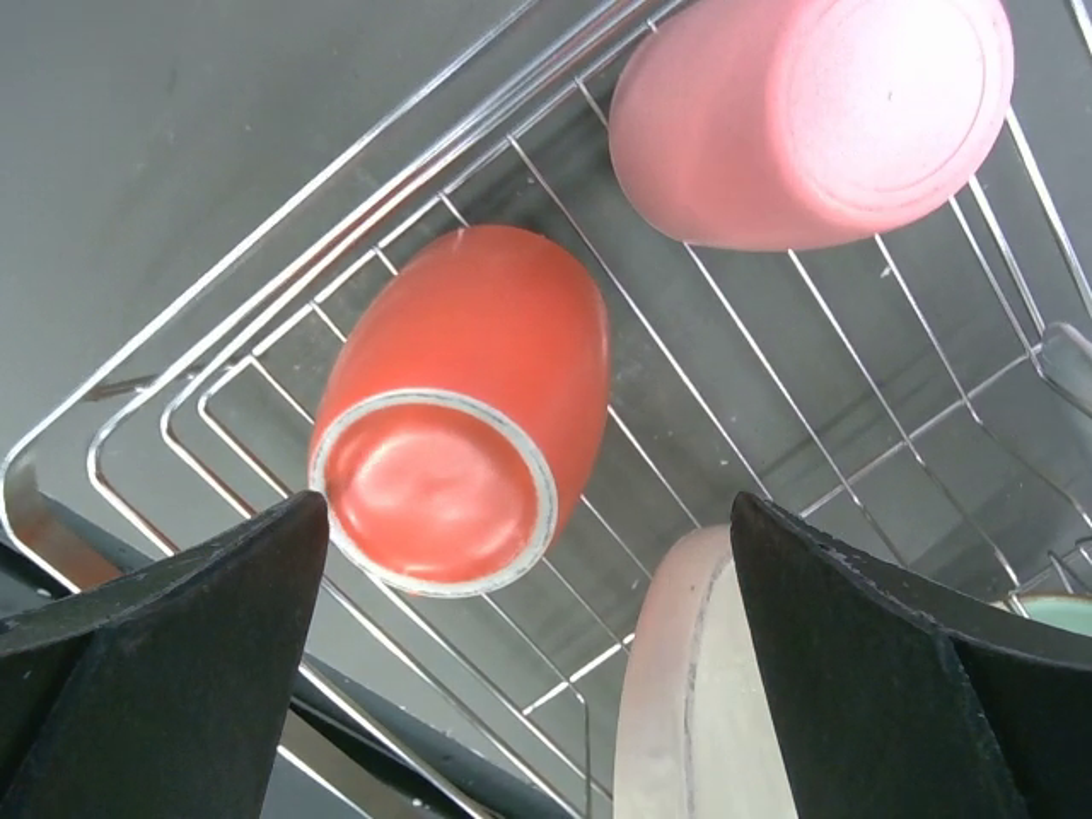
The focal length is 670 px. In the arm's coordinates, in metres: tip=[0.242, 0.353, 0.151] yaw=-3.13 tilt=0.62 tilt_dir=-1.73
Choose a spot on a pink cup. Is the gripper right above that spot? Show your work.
Pink cup: at (802, 111)
Spot straight below the gripper: (528, 504)
Error right in the image ≈ 0.053 m
Error up in the image ≈ 0.082 m
Image right, in the arm's axes = (cos(yaw), sin(yaw)) = (cos(-3.13), sin(-3.13)) = (-1.000, -0.012)
Image up, in the arm's axes = (-sin(yaw), cos(yaw)) = (0.012, -1.000)
Move = error right × image right + error up × image up = 0.053 × (-1.000, -0.012) + 0.082 × (0.012, -1.000) = (-0.052, -0.083) m
New position = tip + move = (0.242, 0.353) + (-0.052, -0.083) = (0.190, 0.270) m
Distance to move = √((-0.052)² + (-0.083)²) = 0.098 m
Lined up (within 0.02 m)? 0.098 ≥ 0.02, so no
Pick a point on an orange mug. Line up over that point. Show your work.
Orange mug: at (461, 408)
Spot straight below the gripper: (528, 504)
Error right in the image ≈ -0.015 m
Error up in the image ≈ 0.022 m
Image right, in the arm's axes = (cos(yaw), sin(yaw)) = (cos(-3.13), sin(-3.13)) = (-1.000, -0.012)
Image up, in the arm's axes = (-sin(yaw), cos(yaw)) = (0.012, -1.000)
Move = error right × image right + error up × image up = -0.015 × (-1.000, -0.012) + 0.022 × (0.012, -1.000) = (0.015, -0.022) m
New position = tip + move = (0.242, 0.353) + (0.015, -0.022) = (0.257, 0.331) m
Distance to move = √(0.015² + (-0.022)²) = 0.027 m
Lined up already (within 0.02 m)? 0.027 ≥ 0.02, so no
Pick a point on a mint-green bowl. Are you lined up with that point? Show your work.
Mint-green bowl: at (1058, 611)
Spot straight below the gripper: (528, 504)
Error right in the image ≈ 0.244 m
Error up in the image ≈ -0.098 m
Image right, in the arm's axes = (cos(yaw), sin(yaw)) = (cos(-3.13), sin(-3.13)) = (-1.000, -0.012)
Image up, in the arm's axes = (-sin(yaw), cos(yaw)) = (0.012, -1.000)
Move = error right × image right + error up × image up = 0.244 × (-1.000, -0.012) + (-0.098) × (0.012, -1.000) = (-0.245, 0.095) m
New position = tip + move = (0.242, 0.353) + (-0.245, 0.095) = (-0.003, 0.448) m
Distance to move = √((-0.245)² + 0.095²) = 0.263 m
Lined up (within 0.02 m)? 0.263 ≥ 0.02, so no
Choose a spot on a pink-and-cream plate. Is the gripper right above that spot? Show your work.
Pink-and-cream plate: at (700, 681)
Spot straight below the gripper: (528, 504)
Error right in the image ≈ 0.048 m
Error up in the image ≈ -0.059 m
Image right, in the arm's axes = (cos(yaw), sin(yaw)) = (cos(-3.13), sin(-3.13)) = (-1.000, -0.012)
Image up, in the arm's axes = (-sin(yaw), cos(yaw)) = (0.012, -1.000)
Move = error right × image right + error up × image up = 0.048 × (-1.000, -0.012) + (-0.059) × (0.012, -1.000) = (-0.049, 0.058) m
New position = tip + move = (0.242, 0.353) + (-0.049, 0.058) = (0.193, 0.411) m
Distance to move = √((-0.049)² + 0.058²) = 0.076 m
Lined up (within 0.02 m)? 0.076 ≥ 0.02, so no
